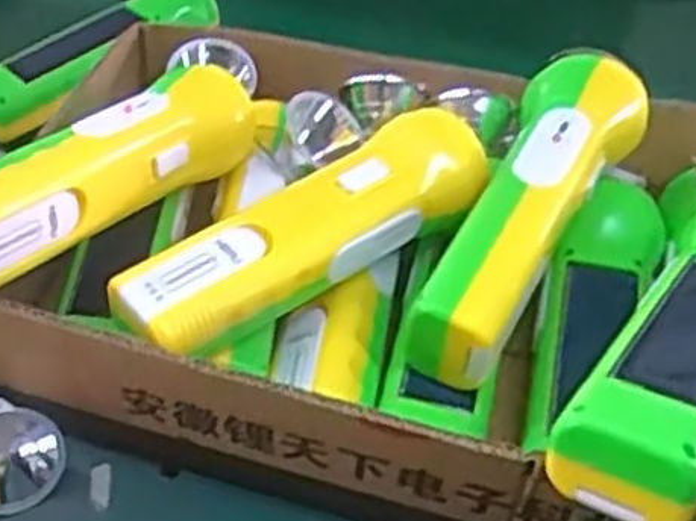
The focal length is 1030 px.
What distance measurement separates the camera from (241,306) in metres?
0.388

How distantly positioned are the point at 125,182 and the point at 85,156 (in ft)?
0.078

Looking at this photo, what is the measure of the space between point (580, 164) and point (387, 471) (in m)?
0.154

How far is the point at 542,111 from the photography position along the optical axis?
45.6 cm

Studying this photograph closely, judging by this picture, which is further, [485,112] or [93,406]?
[485,112]

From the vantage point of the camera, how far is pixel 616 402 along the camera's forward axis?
0.324 metres

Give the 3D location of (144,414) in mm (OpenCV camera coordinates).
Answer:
(-78, 60, 392)

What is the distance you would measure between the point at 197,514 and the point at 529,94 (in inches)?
9.13

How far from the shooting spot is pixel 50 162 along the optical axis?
1.268 ft

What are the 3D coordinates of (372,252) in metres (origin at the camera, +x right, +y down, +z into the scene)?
(0.009, -0.003, 0.419)

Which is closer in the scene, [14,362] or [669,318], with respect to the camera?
[14,362]

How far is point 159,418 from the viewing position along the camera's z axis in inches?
15.42

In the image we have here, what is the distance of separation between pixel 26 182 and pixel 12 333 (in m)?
0.058

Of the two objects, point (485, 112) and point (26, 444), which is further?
point (485, 112)

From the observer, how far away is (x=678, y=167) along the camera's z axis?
0.507 metres

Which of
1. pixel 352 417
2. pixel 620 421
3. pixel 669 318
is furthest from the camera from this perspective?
pixel 669 318

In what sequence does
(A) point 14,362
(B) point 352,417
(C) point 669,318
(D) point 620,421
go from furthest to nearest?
(C) point 669,318, (A) point 14,362, (B) point 352,417, (D) point 620,421

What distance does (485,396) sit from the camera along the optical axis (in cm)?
40.7

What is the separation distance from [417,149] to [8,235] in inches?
6.82

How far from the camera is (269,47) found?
0.519 metres

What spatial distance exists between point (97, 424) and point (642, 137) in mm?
270

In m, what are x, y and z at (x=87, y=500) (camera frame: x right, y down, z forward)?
(-0.103, 0.096, 0.401)

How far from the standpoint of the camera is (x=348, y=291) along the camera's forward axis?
42.5 centimetres
